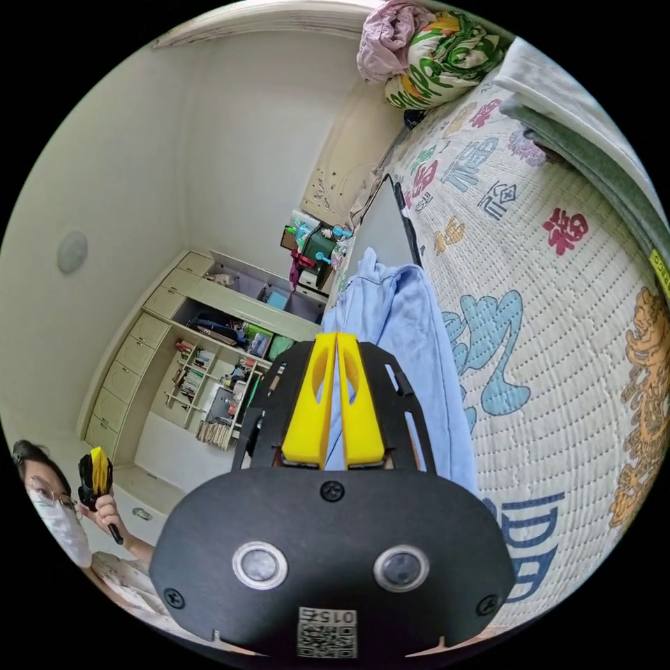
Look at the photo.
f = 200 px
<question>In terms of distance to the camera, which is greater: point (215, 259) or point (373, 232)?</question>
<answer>point (215, 259)</answer>
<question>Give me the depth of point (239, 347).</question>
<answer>14.9 ft</answer>
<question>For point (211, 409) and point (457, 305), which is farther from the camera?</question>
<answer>point (211, 409)</answer>
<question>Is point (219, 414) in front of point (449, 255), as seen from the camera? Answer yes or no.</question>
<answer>no</answer>
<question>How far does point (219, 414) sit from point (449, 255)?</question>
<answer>15.5 ft</answer>
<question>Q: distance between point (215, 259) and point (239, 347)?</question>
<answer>8.4 ft</answer>
